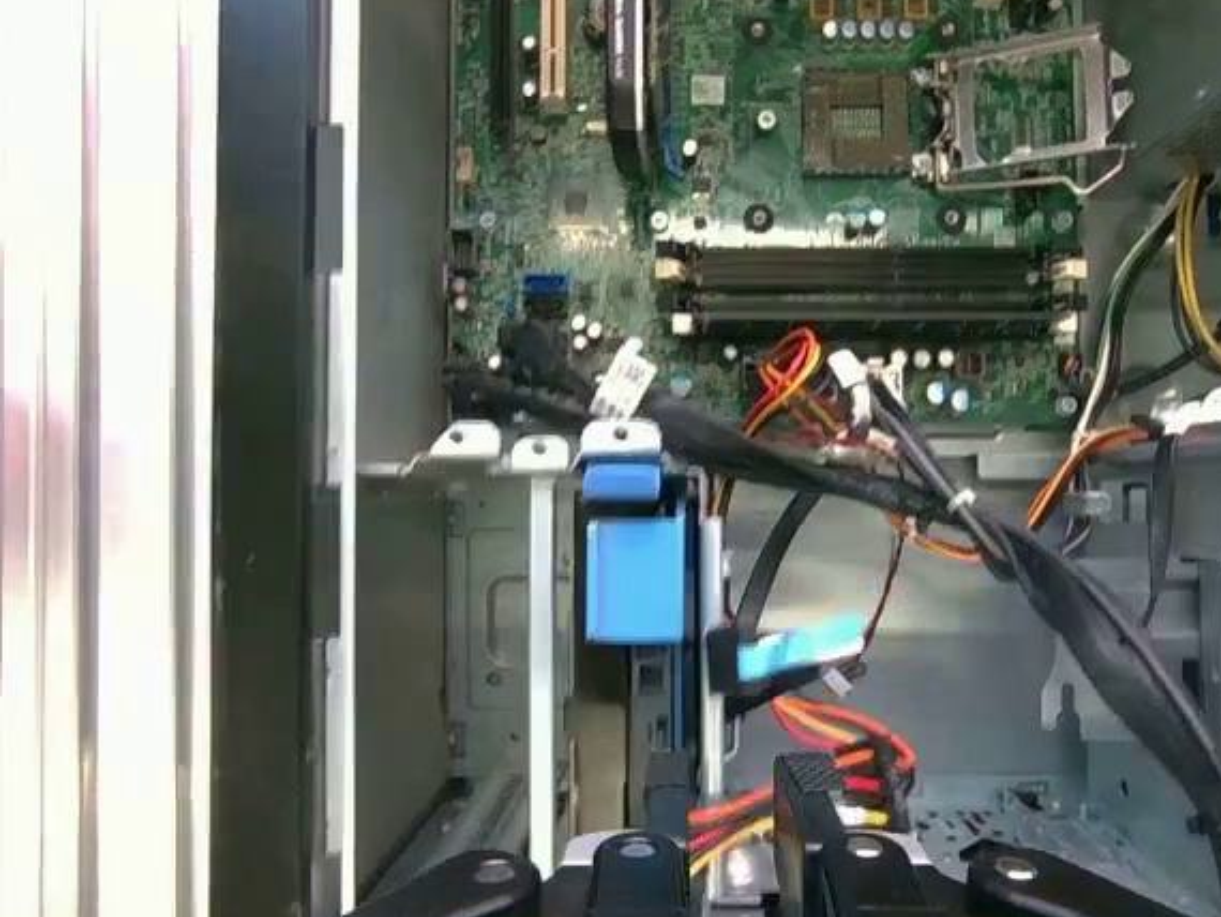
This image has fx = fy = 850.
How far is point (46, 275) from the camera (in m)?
0.349
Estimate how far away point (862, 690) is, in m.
0.342
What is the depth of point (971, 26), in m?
0.332
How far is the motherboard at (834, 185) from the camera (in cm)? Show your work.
Physical size ≈ 23.9 cm
Opposite edges: (453, 185), (1069, 185)
Size in the image = 1069 − 453 = 616 px
Depth = focal length × physical size ÷ size in the image = 850 × 23.9 ÷ 616 = 33.0 cm
